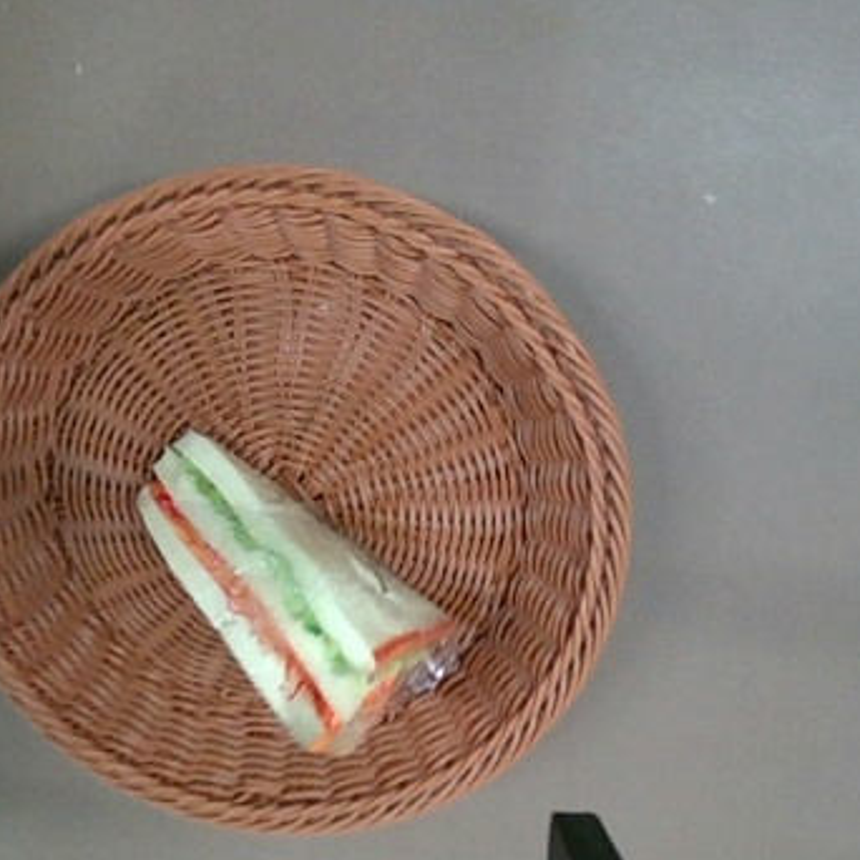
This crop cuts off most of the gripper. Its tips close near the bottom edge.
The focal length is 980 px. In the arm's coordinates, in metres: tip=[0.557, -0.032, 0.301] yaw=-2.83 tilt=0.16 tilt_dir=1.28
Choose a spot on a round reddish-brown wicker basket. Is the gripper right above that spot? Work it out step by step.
Round reddish-brown wicker basket: pixel (511, 401)
Where the gripper would land: (367, 444)
Gap right in the picture: about 0.062 m
Gap up in the picture: about 0.019 m
Picture right, in the arm's axes = (cos(yaw), sin(yaw)) = (cos(-2.83), sin(-2.83)) = (-0.952, -0.307)
Picture up, in the arm's axes = (-sin(yaw), cos(yaw)) = (0.307, -0.952)
Move = gap right * picture right + gap up * picture up = 0.062 * (-0.952, -0.307) + 0.019 * (0.307, -0.952) = (-0.053, -0.037) m
Target = tip + move = (0.557, -0.032) + (-0.053, -0.037) = (0.504, -0.069) m
Distance to move = sqrt((-0.053)^2 + (-0.037)^2) = 0.065 m
Lined up (within 0.02 m)? 0.065 >= 0.02, so no
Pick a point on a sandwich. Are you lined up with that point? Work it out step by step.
Sandwich: pixel (285, 589)
Where the gripper would land: (367, 444)
Gap right in the picture: about -0.027 m
Gap up in the picture: about -0.039 m
Picture right, in the arm's axes = (cos(yaw), sin(yaw)) = (cos(-2.83), sin(-2.83)) = (-0.952, -0.307)
Picture up, in the arm's axes = (-sin(yaw), cos(yaw)) = (0.307, -0.952)
Move = gap right * picture right + gap up * picture up = -0.027 * (-0.952, -0.307) + (-0.039) * (0.307, -0.952) = (0.014, 0.045) m
Target = tip + move = (0.557, -0.032) + (0.014, 0.045) = (0.571, 0.013) m
Distance to move = sqrt(0.014^2 + 0.045^2) = 0.047 m
Lined up (within 0.02 m)? 0.047 >= 0.02, so no
